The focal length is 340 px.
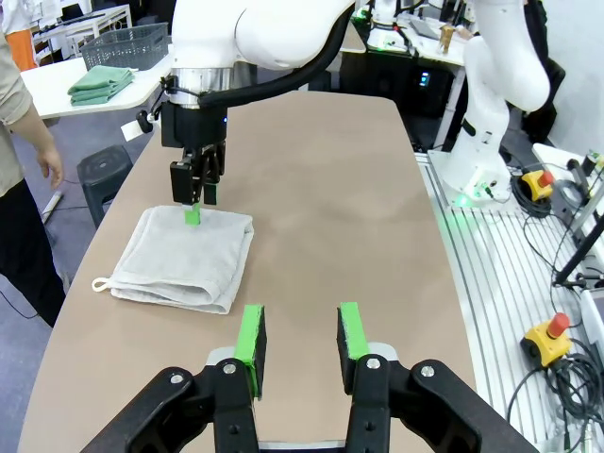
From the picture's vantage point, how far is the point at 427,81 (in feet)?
8.051

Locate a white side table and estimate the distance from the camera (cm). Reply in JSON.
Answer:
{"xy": [57, 79], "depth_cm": 106.1}

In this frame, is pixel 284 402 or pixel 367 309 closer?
pixel 284 402

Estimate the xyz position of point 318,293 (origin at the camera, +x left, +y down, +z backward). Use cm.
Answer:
(-2.6, 8.7, -47.3)

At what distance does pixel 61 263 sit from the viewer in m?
1.543

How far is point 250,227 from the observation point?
1.796 feet

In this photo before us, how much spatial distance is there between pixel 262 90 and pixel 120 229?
347 mm

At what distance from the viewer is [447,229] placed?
765mm

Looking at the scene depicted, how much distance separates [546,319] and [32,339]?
1936 millimetres

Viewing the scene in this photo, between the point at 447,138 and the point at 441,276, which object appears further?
the point at 447,138

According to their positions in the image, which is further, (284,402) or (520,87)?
(520,87)

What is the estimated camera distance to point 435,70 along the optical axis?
2375 millimetres

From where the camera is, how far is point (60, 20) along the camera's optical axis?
2.747 m

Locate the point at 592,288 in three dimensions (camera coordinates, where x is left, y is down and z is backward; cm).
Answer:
(-72.3, 14.0, -61.9)

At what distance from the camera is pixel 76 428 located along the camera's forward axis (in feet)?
1.024

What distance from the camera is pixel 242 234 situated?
0.533 meters

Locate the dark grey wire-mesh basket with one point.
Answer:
[118, 42]

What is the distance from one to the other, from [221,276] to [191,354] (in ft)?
0.412

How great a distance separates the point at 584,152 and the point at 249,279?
10.749ft
